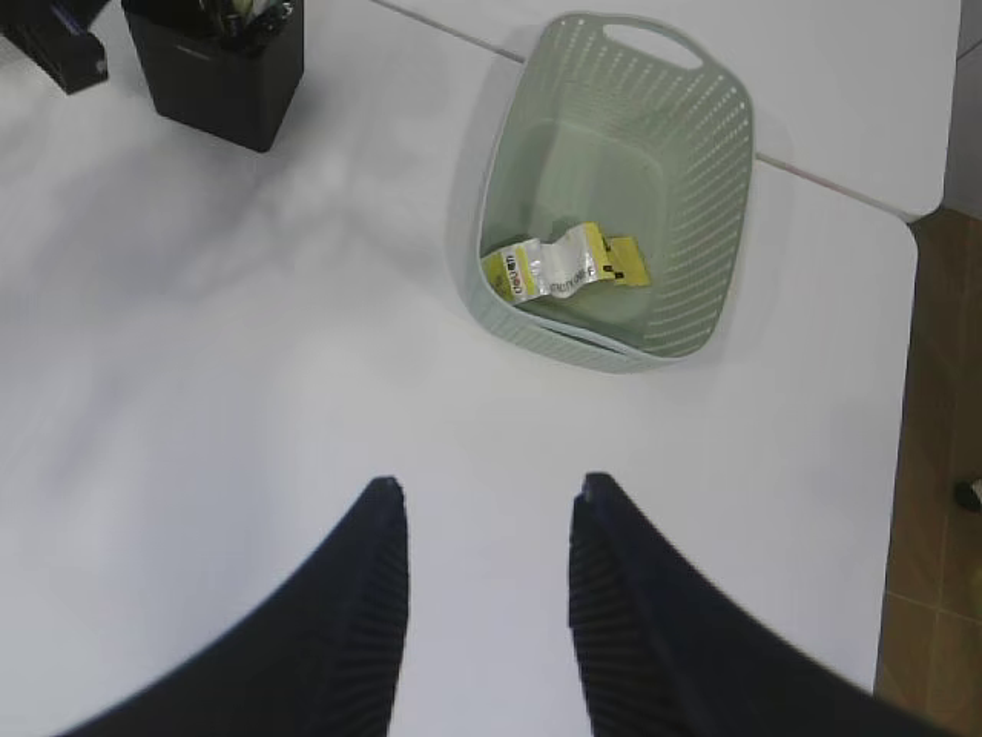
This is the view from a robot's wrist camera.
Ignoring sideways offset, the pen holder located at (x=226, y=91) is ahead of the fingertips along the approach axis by 0.358 m.
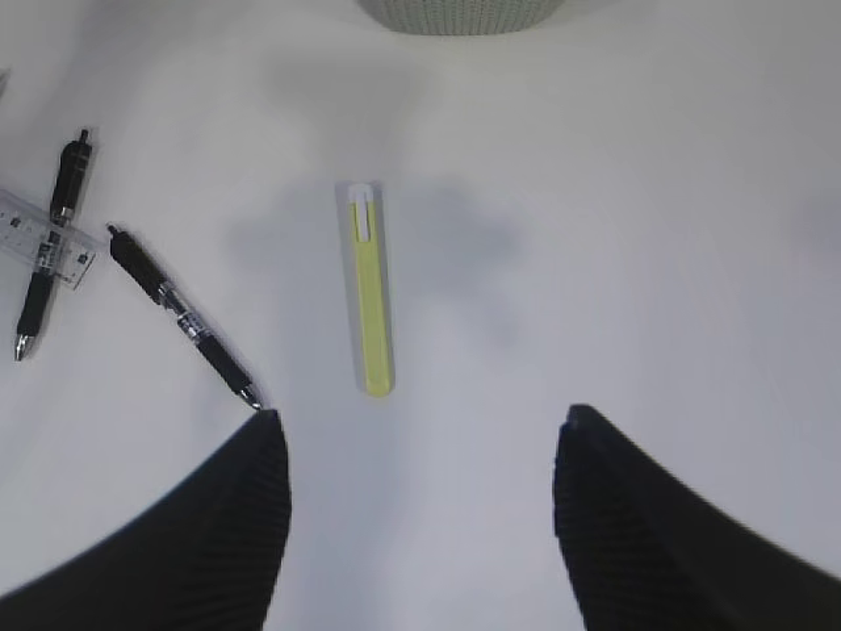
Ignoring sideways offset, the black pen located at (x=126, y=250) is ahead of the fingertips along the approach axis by 0.273 m.
